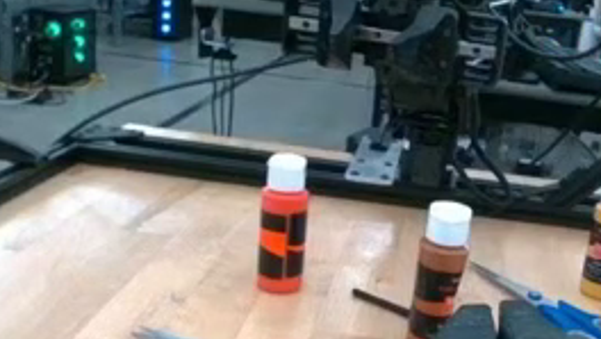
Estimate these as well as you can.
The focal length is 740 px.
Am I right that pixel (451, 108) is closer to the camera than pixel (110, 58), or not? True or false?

True

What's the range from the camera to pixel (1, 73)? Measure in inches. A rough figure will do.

190 in

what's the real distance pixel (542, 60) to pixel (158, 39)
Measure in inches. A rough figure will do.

186 in

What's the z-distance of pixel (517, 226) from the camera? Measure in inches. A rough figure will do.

28 in

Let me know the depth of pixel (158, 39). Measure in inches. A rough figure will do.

221 in

